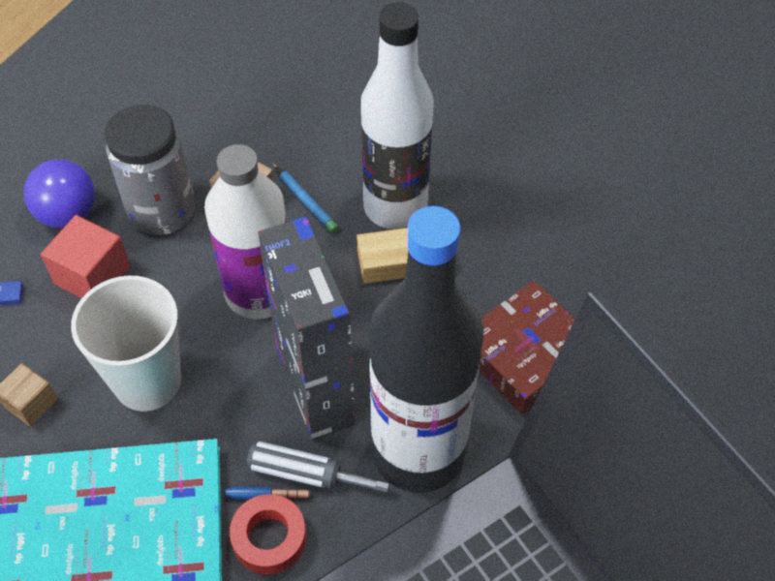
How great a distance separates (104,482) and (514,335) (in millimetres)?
350

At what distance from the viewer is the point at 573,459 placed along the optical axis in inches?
30.91

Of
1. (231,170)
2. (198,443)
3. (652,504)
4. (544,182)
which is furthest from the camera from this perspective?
(544,182)

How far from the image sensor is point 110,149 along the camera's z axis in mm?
905

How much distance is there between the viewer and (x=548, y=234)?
39.13 inches

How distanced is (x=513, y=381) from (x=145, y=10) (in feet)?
1.926

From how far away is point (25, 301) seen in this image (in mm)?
951

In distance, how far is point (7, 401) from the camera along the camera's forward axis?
865 millimetres

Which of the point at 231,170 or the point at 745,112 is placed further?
the point at 745,112

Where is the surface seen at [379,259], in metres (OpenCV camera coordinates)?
(-0.007, -0.028, 0.948)

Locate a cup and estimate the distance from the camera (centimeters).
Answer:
(129, 334), 89.5 centimeters

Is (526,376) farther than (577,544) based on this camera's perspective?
Yes

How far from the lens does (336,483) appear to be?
0.853 meters

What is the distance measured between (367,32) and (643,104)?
0.295 meters

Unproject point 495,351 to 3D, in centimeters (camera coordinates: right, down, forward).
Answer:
(8.9, 5.1, 89.1)

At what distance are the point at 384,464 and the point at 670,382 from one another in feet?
0.851

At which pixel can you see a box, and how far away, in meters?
(523, 344), 0.895 meters

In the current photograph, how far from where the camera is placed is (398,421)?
760 mm

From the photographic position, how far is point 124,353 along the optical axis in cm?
90.6
